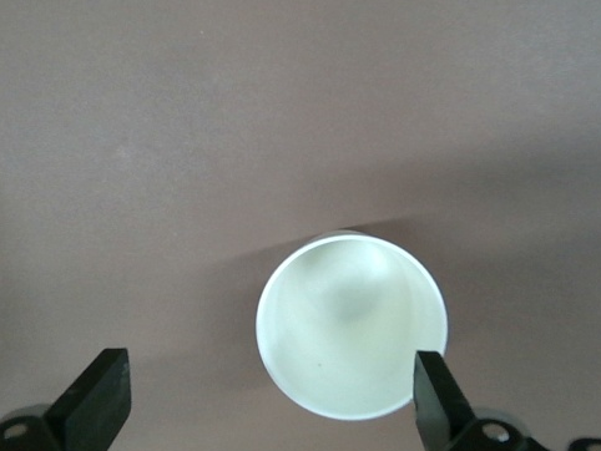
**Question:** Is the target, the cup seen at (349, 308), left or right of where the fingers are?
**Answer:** right

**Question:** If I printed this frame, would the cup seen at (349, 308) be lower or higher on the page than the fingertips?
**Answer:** higher

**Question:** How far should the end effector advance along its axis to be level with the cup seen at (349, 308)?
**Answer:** 0.110 m

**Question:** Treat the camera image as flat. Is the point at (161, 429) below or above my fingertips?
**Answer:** below

